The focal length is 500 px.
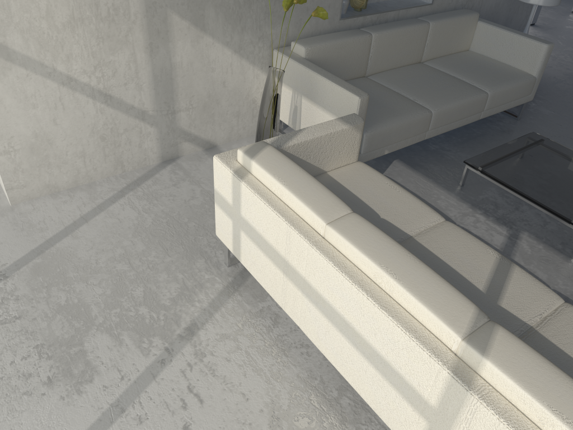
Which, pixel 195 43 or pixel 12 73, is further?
pixel 195 43

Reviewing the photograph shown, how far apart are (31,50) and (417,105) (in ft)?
7.02

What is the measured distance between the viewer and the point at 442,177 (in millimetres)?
3132

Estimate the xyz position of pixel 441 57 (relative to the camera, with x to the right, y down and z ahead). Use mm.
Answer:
(1173, -1190, 3763)

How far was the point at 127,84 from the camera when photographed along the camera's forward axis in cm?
268

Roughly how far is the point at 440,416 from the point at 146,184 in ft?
6.84

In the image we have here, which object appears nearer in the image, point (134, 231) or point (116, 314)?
point (116, 314)

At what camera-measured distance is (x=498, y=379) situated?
1.24 meters

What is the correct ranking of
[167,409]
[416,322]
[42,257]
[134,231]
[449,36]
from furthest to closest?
[449,36]
[134,231]
[42,257]
[167,409]
[416,322]

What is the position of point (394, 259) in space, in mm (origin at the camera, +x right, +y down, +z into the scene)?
(333, 137, 1524)

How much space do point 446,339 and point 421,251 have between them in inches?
26.3

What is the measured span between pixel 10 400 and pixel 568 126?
157 inches

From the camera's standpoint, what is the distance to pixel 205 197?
2.82 metres

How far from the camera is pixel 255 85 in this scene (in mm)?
3194

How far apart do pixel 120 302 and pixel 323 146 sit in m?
1.15

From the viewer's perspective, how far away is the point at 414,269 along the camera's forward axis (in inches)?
58.8

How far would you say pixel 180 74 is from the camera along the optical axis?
2.84 metres

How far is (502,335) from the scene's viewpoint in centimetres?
132

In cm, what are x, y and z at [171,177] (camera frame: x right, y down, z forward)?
(-69, -23, 296)

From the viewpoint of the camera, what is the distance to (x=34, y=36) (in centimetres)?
229

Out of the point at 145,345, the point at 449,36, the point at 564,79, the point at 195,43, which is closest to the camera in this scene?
the point at 145,345

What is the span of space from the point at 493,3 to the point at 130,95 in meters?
3.22

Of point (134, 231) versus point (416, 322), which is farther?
point (134, 231)
